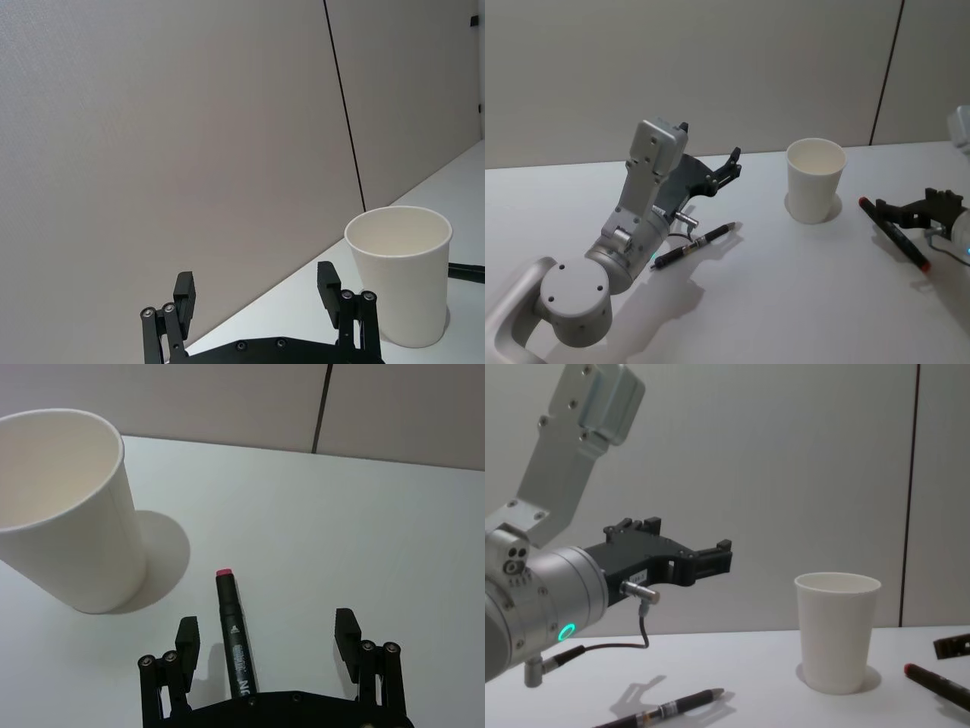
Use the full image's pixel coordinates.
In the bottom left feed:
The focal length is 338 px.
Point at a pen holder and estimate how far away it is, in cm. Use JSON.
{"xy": [60, 514], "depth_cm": 15.1}
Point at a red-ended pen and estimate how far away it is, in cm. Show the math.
Position in the image: (235, 637)
Opposite edges: (223, 634), (246, 631)
Apparent span = sqrt((246 - 223)^2 + (634 - 631)^2) = 23 px
Real span: about 1.5 cm
Depth = focal length * real span / apparent span = 338 * 1.5 / 23 = 22.0 cm
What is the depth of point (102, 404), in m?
0.330
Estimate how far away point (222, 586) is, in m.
0.247
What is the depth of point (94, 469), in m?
0.221
